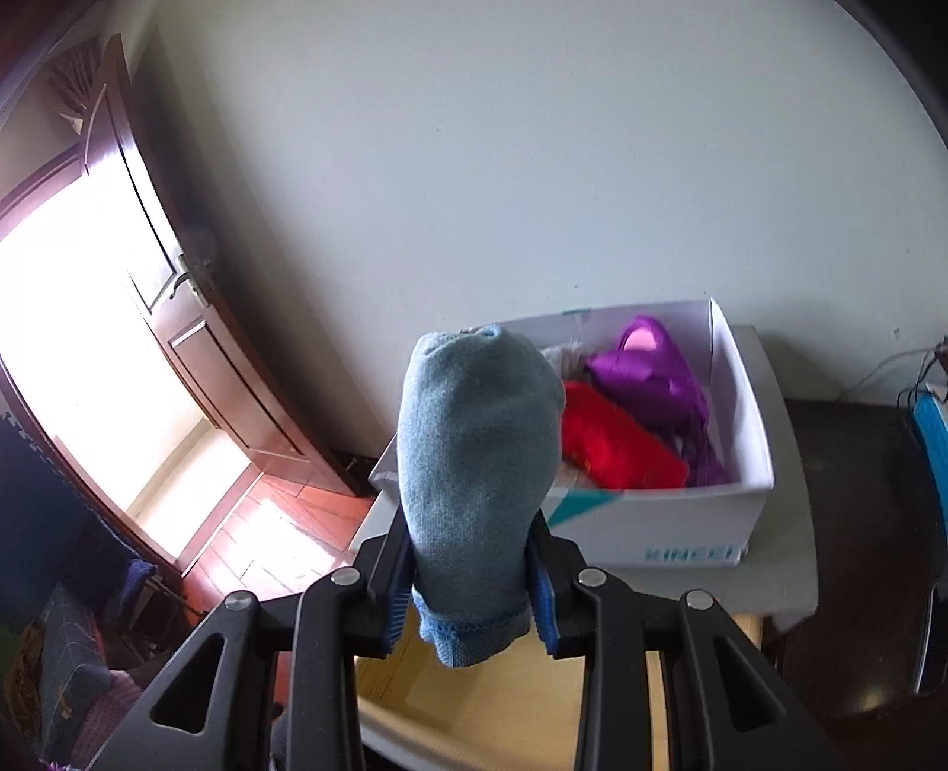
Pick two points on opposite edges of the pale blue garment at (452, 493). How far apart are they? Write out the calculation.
Physical size ≈ 3.8 cm
Edges: (400, 490), (542, 500)
Size in pixels = √((542 - 400)² + (500 - 490)²) = 142 px
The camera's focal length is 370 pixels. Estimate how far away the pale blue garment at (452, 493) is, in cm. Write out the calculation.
Depth = focal length × physical size / size in pixels = 370 × 3.8 / 142 = 9.9 cm
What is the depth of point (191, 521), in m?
1.527
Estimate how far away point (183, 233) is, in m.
0.689
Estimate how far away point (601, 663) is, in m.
0.051
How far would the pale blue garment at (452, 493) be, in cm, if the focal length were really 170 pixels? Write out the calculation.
Depth = focal length × physical size / size in pixels = 170 × 3.8 / 142 = 4.5 cm
